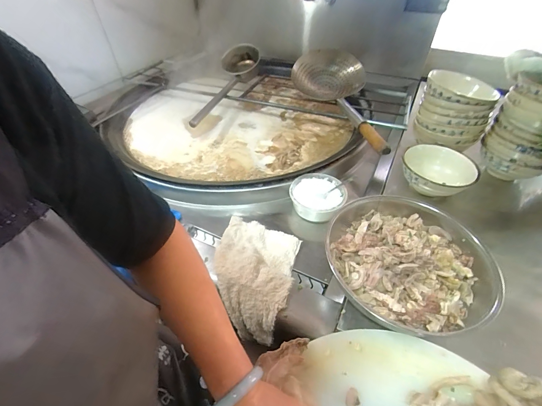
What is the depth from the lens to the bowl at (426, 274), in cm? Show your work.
Opposite edges: (330, 267), (499, 267)
Actual span across the view ≈ 29.6 cm
Span in pixels = 499 - 330 = 169 px
Focal length ≈ 270 px
Distance = focal length · actual span / span in pixels = 270 · 29.6 / 169 = 47.3 cm
